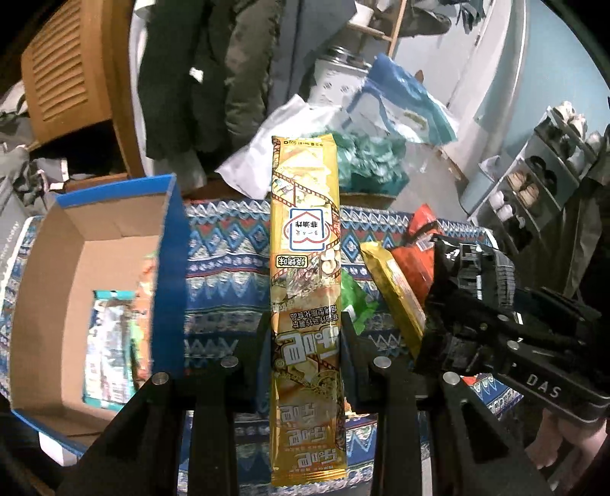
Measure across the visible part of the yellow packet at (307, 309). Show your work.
True span ≈ 3.1 cm
Edge pixels: (271, 310), (339, 309)
Span in pixels = √((339 − 271)² + (310 − 309)²) = 68 px
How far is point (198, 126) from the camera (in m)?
0.435
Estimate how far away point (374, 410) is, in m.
0.063
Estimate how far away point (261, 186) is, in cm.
45.3
